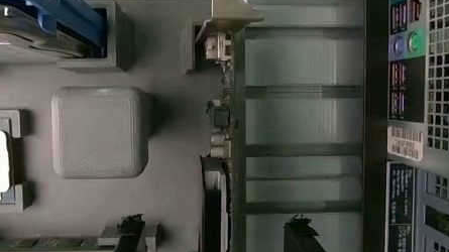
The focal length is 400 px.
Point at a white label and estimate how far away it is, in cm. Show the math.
Pixel: (403, 141)
Edges: (403, 157), (407, 128)
Size in pixels = √((407 − 403)² + (157 − 128)²) = 29 px
True size ≈ 1.8 cm
Depth = focal length × true size ÷ size in pixels = 400 × 1.8 ÷ 29 = 24.8 cm
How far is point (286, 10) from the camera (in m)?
0.264
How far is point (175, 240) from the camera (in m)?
0.267
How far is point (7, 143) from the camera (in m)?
0.247
